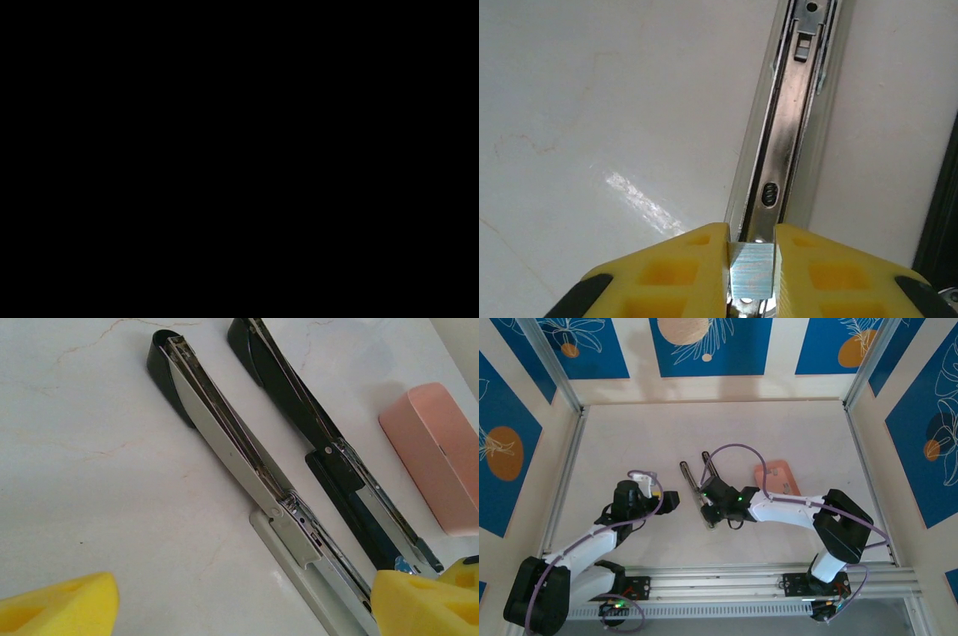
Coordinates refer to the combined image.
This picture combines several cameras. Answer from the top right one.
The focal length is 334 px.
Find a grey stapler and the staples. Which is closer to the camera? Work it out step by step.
Grey stapler: at (788, 147), depth: about 12.1 cm
Staples: at (751, 281), depth: about 9.2 cm
Depths: 9.2 < 12.1
Closer to the camera: staples
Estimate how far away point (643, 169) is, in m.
0.16
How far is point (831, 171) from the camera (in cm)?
14.4
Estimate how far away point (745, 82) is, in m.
0.15
